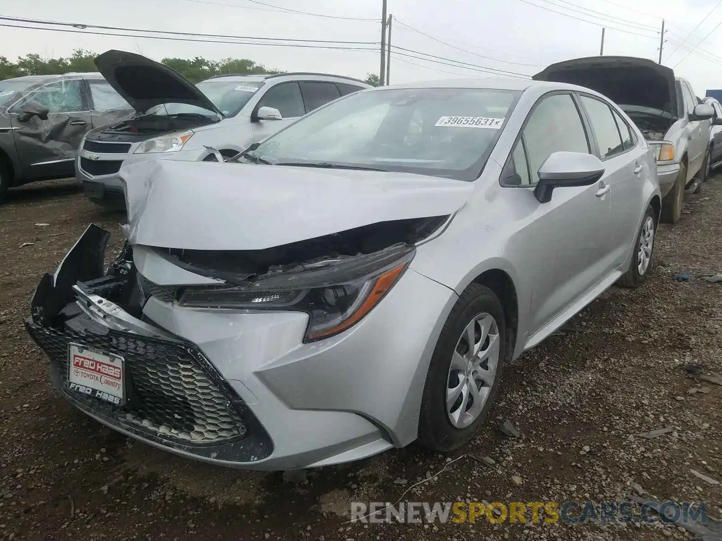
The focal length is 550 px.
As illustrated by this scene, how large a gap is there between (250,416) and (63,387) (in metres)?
0.97

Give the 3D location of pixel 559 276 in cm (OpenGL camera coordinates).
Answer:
(102, -3, -283)

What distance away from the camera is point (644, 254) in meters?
4.34

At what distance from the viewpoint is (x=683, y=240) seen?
237 inches

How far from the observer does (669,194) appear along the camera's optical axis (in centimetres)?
645

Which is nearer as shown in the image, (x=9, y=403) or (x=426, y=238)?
(x=426, y=238)

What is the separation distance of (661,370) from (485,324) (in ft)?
4.70

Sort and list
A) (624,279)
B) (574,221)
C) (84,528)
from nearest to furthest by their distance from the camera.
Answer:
(84,528), (574,221), (624,279)

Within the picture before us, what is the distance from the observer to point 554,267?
9.02 feet

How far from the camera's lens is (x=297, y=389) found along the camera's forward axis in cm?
171

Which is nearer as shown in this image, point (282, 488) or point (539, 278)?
point (282, 488)

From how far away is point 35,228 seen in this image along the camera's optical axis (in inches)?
251

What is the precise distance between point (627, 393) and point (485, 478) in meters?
1.09

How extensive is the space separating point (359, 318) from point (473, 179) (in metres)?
0.94

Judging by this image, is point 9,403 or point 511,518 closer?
point 511,518

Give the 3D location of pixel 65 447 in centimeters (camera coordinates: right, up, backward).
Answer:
(-126, -75, -235)

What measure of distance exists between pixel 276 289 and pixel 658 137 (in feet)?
19.6

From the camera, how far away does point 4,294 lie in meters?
4.22

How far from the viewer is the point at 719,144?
33.4 feet

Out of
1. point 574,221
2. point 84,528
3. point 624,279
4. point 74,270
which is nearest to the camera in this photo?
point 84,528

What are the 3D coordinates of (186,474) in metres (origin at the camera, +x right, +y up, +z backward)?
(-0.70, -0.82, -2.21)

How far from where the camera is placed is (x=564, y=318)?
118 inches

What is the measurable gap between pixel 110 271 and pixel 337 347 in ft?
4.43
